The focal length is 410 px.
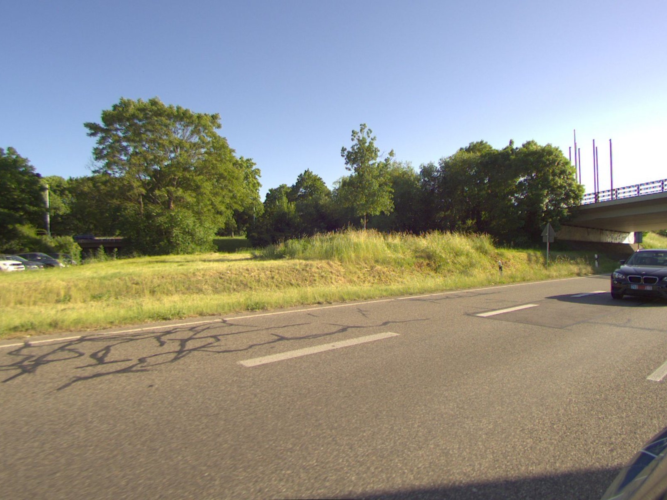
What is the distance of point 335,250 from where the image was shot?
19.2 meters

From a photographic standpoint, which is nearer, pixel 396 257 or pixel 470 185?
pixel 396 257

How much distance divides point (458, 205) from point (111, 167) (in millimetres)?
38044

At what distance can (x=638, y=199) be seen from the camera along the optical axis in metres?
40.9

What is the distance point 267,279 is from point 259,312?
607 centimetres

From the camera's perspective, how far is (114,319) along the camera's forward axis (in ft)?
26.2

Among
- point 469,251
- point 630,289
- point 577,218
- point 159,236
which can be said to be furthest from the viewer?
point 577,218

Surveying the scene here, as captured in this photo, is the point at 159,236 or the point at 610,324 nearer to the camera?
the point at 610,324

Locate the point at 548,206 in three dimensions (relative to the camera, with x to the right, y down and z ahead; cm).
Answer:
(2210, -427, 4325)

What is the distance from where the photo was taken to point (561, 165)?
1728 inches

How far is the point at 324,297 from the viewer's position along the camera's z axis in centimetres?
1180

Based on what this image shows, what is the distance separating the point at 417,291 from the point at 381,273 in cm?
520

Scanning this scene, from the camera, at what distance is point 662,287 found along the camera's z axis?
11749 mm

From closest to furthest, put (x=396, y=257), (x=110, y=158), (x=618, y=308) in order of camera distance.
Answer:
1. (x=618, y=308)
2. (x=396, y=257)
3. (x=110, y=158)

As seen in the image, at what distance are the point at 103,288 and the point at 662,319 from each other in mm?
13991

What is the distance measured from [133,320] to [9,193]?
40.3 m

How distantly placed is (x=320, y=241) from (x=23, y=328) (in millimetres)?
15175

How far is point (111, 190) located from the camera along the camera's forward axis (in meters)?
36.0

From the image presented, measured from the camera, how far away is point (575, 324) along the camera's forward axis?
8158 millimetres

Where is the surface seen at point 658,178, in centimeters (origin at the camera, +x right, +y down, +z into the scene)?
(2978, -632, 3890)

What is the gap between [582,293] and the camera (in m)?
13.9

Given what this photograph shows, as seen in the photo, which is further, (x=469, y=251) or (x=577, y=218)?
(x=577, y=218)

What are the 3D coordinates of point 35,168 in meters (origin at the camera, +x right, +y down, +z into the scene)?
(-31.26, -8.21, 42.32)
